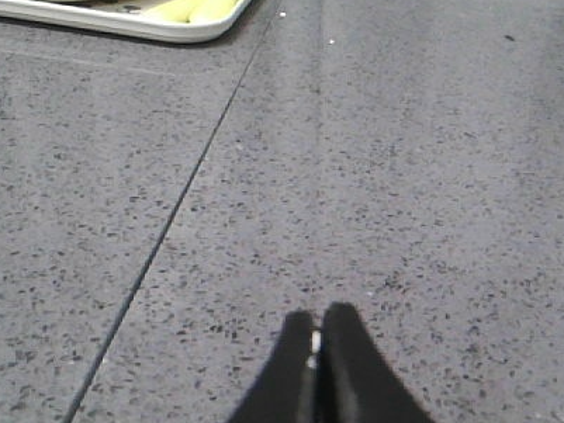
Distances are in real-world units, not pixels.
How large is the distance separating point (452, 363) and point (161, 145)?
16.2cm

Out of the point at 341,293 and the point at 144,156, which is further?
the point at 144,156

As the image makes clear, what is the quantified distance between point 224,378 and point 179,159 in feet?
0.411

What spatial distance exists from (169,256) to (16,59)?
0.192 m

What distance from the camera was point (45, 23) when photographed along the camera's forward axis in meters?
0.424

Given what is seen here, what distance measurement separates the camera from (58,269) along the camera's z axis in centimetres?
23.4

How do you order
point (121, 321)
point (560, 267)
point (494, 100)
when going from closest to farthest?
point (121, 321) → point (560, 267) → point (494, 100)

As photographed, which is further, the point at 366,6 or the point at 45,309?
the point at 366,6

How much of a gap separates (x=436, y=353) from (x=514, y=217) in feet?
0.308

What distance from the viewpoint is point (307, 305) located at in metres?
0.228

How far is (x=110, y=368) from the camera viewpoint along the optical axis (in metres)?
0.200

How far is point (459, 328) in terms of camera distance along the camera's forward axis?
22.4 centimetres

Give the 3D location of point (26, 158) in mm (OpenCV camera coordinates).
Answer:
(-104, -22, 290)

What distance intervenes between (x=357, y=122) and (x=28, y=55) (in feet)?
0.601

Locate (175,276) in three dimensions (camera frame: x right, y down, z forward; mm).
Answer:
(-36, 21, 235)

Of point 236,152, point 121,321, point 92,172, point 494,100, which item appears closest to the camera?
point 121,321

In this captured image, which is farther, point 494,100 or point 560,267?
point 494,100

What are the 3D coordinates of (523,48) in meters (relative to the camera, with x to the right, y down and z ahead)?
(0.166, -0.112, 0.464)

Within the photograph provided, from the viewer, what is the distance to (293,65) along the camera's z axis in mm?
403

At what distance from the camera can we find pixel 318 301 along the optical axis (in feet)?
0.752

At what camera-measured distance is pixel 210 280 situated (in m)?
0.234

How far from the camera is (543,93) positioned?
401mm

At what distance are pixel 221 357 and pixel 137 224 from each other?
0.241 feet
